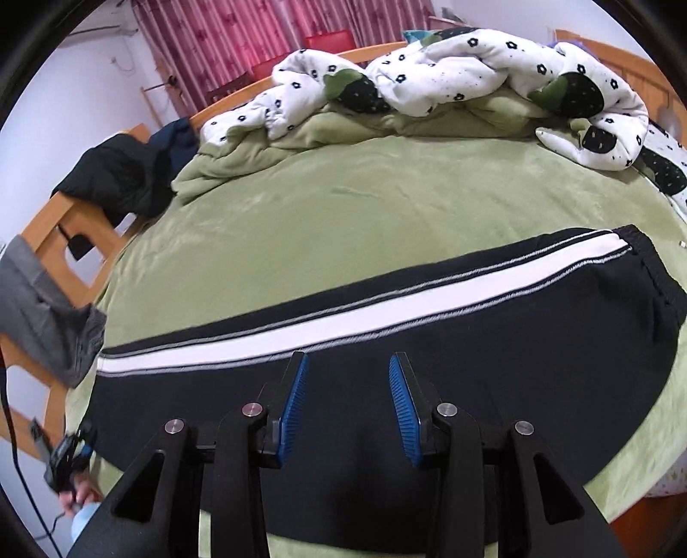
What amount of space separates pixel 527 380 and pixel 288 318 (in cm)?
25.4

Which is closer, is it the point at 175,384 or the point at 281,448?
the point at 281,448

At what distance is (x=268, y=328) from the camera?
0.979 feet

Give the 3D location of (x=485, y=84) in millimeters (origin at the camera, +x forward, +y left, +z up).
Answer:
(387, -301, 458)

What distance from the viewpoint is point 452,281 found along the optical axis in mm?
265

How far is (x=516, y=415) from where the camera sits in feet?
0.561

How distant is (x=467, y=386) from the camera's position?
203mm

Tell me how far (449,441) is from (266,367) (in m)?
0.242

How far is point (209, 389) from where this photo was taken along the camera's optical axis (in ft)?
0.888

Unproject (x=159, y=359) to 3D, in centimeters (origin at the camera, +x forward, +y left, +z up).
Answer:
(32.6, 29.2, -10.3)

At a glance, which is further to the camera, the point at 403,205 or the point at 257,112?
the point at 257,112

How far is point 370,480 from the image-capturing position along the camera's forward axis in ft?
0.587

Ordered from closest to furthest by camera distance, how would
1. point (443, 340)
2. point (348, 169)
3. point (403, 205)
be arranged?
point (443, 340), point (403, 205), point (348, 169)

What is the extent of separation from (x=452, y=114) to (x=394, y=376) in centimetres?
65.4

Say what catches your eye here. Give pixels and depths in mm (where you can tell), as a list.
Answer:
- rumpled white flowered quilt [451, 72]
- green bed cover [365, 206]: 424 mm

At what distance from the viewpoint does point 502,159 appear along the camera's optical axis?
16.86 inches

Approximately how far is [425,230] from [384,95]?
420mm

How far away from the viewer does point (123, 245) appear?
0.718m
